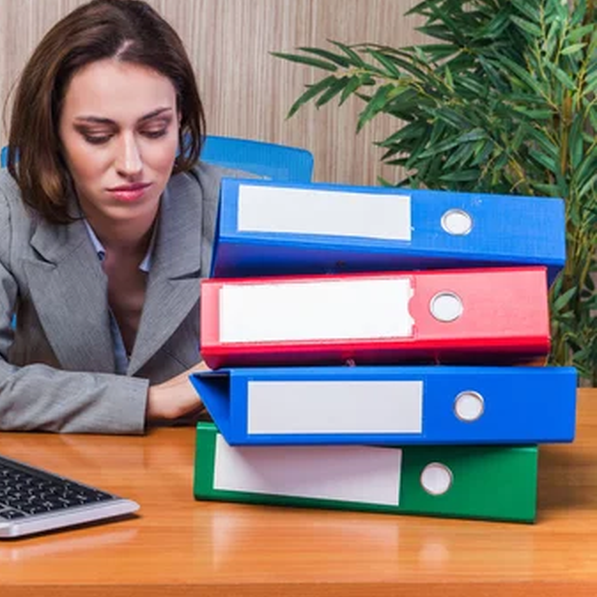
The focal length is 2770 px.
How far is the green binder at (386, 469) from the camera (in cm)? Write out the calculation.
Endpoints: (194, 460), (538, 486)
Physical size ≈ 32.4 cm
Size in pixels = sqrt((538 - 194)^2 + (486 - 460)^2) = 345 px
Depth = focal length * physical size / size in pixels = 2770 * 32.4 / 345 = 260.1 cm
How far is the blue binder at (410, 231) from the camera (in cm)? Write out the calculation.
Endpoints: (216, 228), (566, 233)
Physical size ≈ 32.5 cm
Size in pixels = sqrt((566 - 216)^2 + (233 - 228)^2) = 350 px
Depth = focal length * physical size / size in pixels = 2770 * 32.5 / 350 = 257.2 cm
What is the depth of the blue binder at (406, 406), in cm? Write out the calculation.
Endpoints: (205, 406), (576, 406)
Physical size ≈ 34.4 cm
Size in pixels = 576 - 205 = 371 px
Depth = focal length * physical size / size in pixels = 2770 * 34.4 / 371 = 256.8 cm
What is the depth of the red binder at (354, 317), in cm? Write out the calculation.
Endpoints: (199, 320), (548, 315)
Physical size ≈ 32.4 cm
Size in pixels = sqrt((548 - 199)^2 + (320 - 315)^2) = 349 px
Depth = focal length * physical size / size in pixels = 2770 * 32.4 / 349 = 257.2 cm
